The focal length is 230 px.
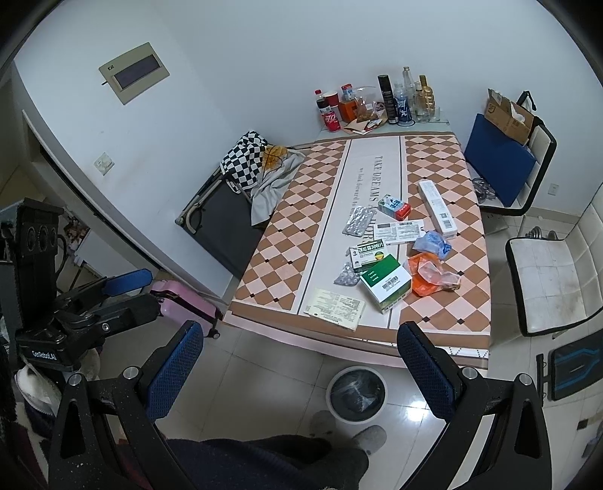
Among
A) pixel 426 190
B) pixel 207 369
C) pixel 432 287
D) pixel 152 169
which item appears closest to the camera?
pixel 432 287

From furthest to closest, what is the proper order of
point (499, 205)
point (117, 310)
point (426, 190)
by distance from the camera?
point (499, 205) → point (426, 190) → point (117, 310)

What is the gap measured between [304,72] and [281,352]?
5.083ft

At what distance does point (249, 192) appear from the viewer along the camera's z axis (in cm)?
140.8

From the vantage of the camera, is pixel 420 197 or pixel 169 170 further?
pixel 169 170

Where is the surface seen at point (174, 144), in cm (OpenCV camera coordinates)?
(-73.8, -64.0, 109.6)

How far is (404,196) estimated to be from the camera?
64.9cm

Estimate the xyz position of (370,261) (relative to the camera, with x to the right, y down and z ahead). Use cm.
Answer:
(16.8, 1.3, 56.5)

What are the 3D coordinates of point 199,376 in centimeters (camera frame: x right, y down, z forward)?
(-69.4, 81.5, 132.4)

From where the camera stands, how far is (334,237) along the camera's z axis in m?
0.657

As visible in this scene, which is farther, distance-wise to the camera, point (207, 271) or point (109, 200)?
point (207, 271)

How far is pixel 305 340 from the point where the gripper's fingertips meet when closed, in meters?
0.413

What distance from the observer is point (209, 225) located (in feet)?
4.153

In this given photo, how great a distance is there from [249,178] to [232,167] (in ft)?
0.435

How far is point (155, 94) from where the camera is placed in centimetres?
89.3

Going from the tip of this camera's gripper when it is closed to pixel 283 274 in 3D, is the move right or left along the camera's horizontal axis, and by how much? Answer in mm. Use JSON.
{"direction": "left", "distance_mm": 55}

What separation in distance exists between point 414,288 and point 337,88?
1084mm

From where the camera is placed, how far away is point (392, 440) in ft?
2.538

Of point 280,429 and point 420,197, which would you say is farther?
point 280,429

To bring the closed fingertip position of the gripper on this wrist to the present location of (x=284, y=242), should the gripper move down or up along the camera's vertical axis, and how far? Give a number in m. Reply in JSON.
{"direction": "up", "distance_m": 0.076}

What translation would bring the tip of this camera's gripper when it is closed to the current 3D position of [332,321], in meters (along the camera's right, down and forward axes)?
(0.066, 0.111, 0.383)

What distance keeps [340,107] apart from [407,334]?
125.4 centimetres

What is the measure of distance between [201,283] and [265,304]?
95.7 centimetres

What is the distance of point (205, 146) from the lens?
1.271 metres

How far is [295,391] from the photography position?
1085 millimetres

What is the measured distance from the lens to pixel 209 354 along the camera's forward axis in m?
1.401

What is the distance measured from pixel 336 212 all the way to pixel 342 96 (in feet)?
2.559
